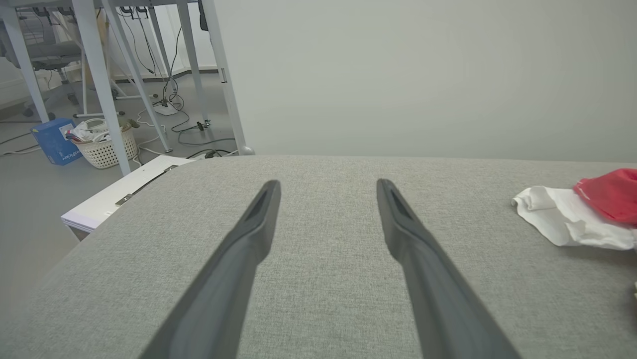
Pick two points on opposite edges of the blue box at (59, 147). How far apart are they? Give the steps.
Physical size ≈ 21.4 cm
Edge pixels: (50, 120), (65, 164)
Size in the image = √((65 − 50)² + (164 − 120)²) = 46 px
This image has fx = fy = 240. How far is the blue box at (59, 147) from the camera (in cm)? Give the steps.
Depth = focal length × physical size ÷ size in the image = 240 × 21.4 ÷ 46 = 111.7 cm
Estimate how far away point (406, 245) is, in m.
0.08
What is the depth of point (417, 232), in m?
0.08
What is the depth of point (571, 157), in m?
0.55
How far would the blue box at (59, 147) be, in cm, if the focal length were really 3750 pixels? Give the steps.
Depth = focal length × physical size ÷ size in the image = 3750 × 21.4 ÷ 46 = 1744.6 cm
